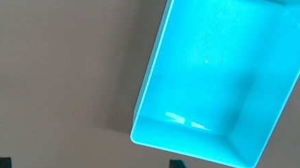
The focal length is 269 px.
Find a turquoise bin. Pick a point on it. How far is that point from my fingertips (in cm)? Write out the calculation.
Where the fingertips would meet: pixel (92, 165), depth ≈ 16.4 cm
Turquoise bin: pixel (160, 67), depth ≈ 54.8 cm
Ahead = object depth - fingertip depth = 54.8 - 16.4 = 38.4 cm
Right of the fingertips ≈ 11.4 cm
Down from the fingertips ≈ -6.1 cm
Distance = √(ahead² + right² + down²) = √(38.4² + 11.4² + (-6.1)²) = 40.5 cm
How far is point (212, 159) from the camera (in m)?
0.460
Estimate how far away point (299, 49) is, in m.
0.428
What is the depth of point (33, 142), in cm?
61.1
